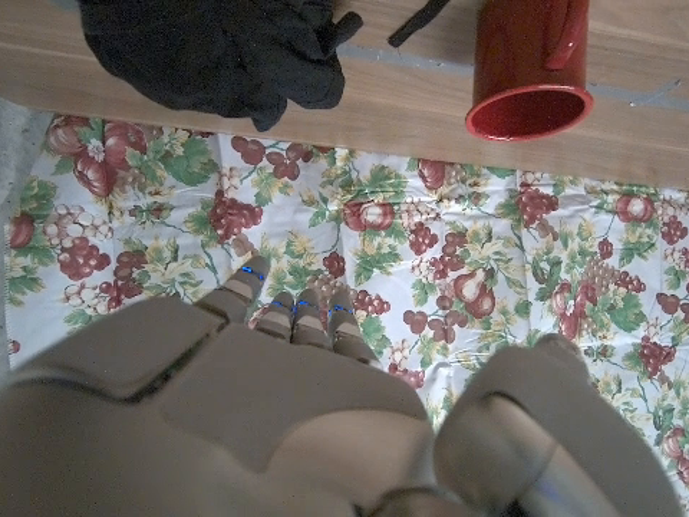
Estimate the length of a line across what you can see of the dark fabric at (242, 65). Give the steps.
Real size ≈ 16.6 cm
Edge pixels: (102, 65), (339, 65)
Apparent size = 339 − 102 = 237 px
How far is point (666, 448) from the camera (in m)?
0.684
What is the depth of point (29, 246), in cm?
46.1
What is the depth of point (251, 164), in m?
0.553
